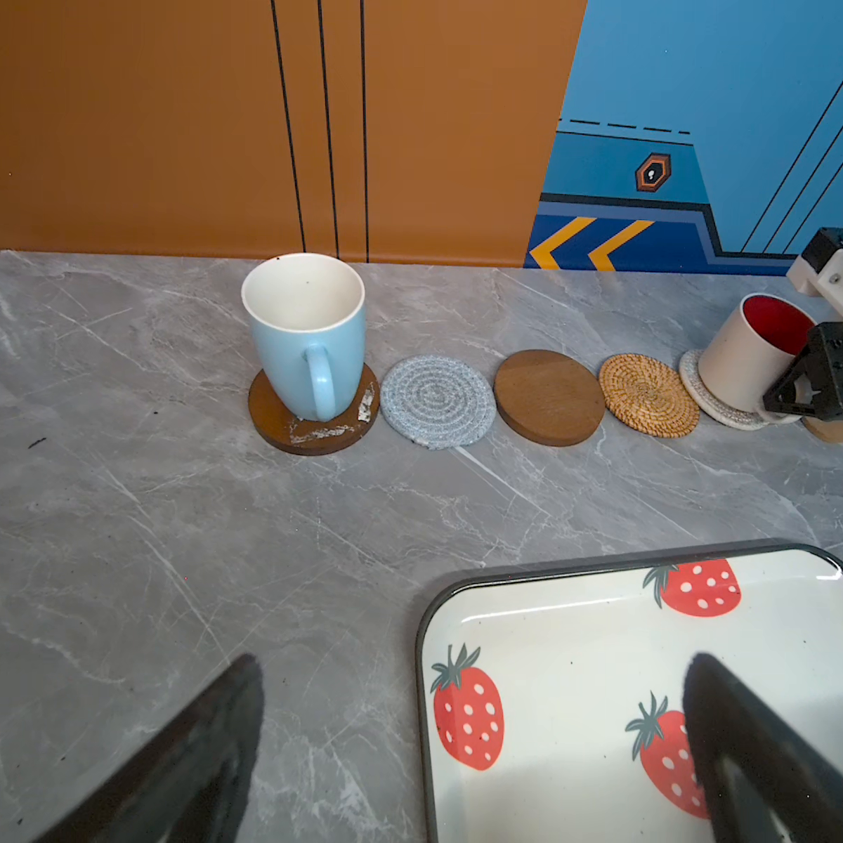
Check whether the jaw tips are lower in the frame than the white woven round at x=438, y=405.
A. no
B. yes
B
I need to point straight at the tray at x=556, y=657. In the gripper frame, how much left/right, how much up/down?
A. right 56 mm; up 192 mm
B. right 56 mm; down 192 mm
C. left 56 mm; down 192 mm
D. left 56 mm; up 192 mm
B
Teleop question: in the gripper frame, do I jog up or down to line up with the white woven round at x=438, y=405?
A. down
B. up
A
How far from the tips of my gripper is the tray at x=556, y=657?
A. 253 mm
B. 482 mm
A
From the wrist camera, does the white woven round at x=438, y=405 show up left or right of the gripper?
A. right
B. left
B
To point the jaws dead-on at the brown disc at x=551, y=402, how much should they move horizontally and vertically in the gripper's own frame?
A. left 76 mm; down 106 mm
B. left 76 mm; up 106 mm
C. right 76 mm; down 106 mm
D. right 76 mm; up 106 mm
C
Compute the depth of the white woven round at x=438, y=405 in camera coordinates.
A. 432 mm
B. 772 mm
A
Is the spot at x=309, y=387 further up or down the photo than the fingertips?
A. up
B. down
A
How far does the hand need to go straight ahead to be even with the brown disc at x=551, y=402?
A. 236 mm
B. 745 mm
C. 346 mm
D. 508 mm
C
